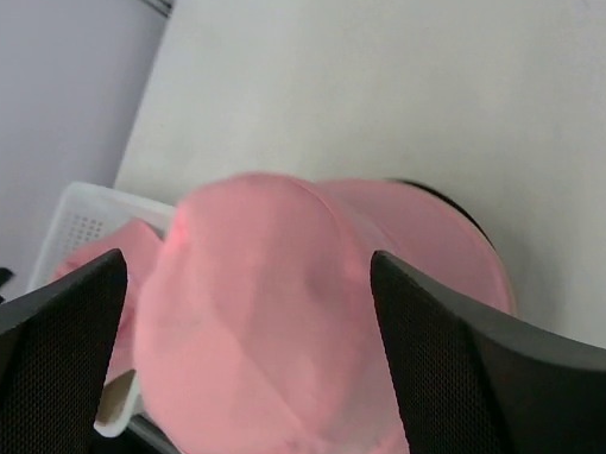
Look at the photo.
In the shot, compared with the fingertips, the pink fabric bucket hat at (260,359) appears lower.
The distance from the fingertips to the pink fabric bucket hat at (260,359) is 100 millimetres.
